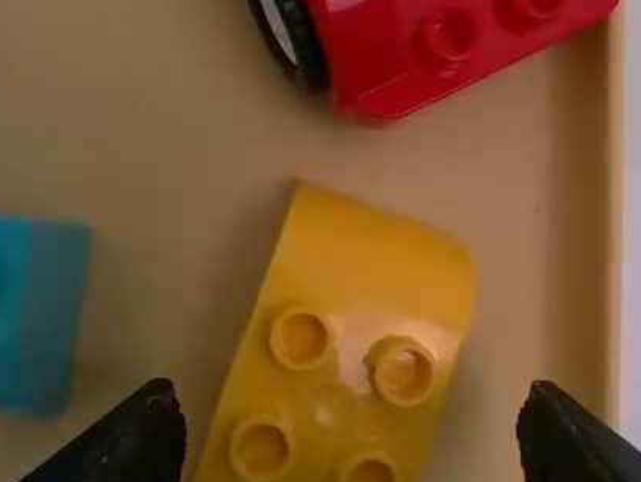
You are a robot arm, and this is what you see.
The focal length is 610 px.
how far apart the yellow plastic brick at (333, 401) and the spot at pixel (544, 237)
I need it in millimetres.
Approximately 53 mm.
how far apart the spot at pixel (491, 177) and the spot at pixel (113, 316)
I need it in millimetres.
Approximately 74 mm.
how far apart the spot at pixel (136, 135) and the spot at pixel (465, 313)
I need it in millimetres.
Approximately 65 mm.
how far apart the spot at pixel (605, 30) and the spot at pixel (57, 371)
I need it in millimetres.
Approximately 115 mm.
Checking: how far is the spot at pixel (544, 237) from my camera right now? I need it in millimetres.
Approximately 117 mm.
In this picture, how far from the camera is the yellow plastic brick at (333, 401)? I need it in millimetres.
Approximately 94 mm.
